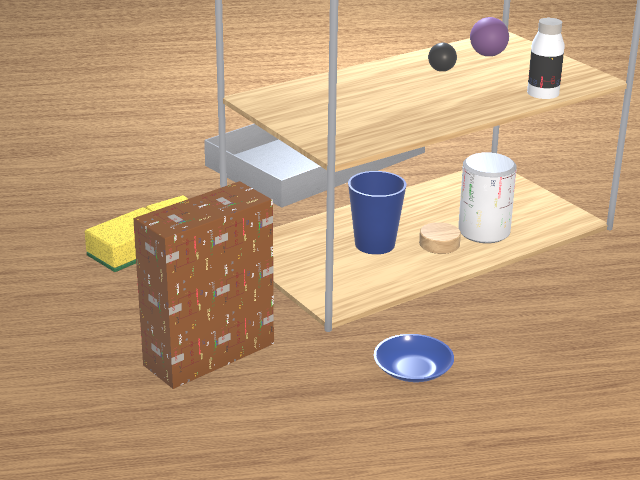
How far away from the viewer does the cup sit in meters? Reply in plain English.
Answer:
About 1.70 meters from the camera.
width check, the bottle @ [546, 60] vs 0.02 meters: is it wider
Answer:
yes
The box @ [205, 282] width in meters? Reply in plain English.
Answer:
It's about 0.16 meters across.
Does a 0.03 meters opening suffice to grasp the cup across its width?
Answer:
no
